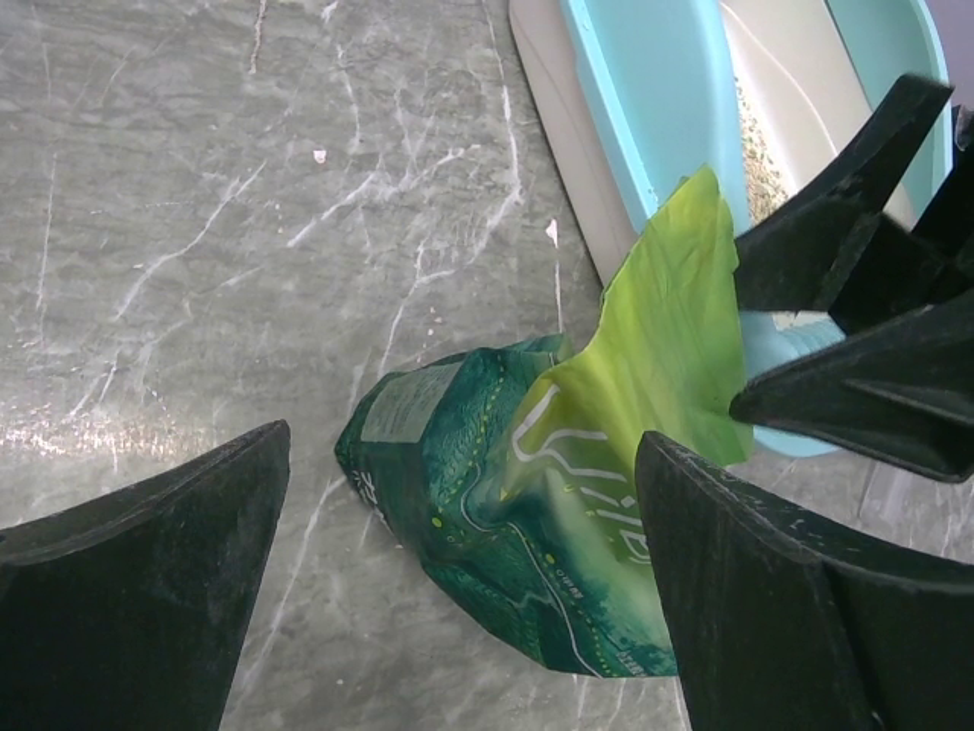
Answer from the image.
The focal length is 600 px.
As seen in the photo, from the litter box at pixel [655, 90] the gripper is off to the left.
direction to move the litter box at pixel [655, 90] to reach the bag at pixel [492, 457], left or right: left
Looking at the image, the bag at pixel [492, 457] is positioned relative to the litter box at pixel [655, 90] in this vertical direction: down.
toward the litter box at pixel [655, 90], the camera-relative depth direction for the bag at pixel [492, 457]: farther
